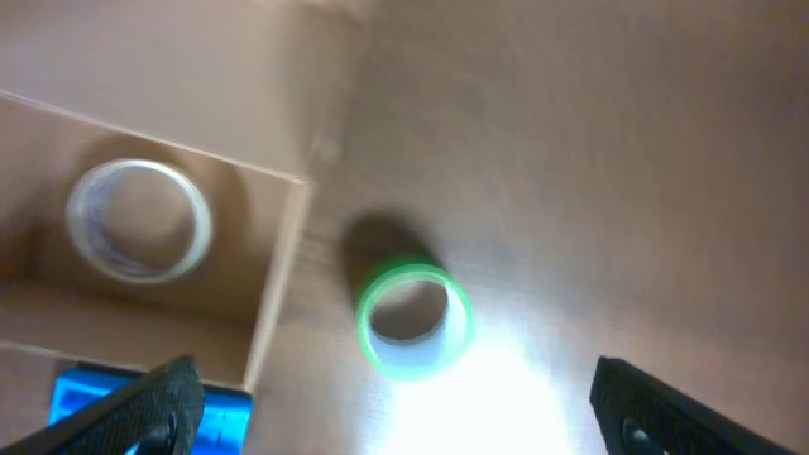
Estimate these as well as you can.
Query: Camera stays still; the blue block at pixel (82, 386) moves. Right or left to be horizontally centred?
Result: Right
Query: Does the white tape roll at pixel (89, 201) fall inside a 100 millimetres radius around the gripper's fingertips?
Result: No
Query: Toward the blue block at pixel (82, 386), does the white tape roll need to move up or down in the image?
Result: Down
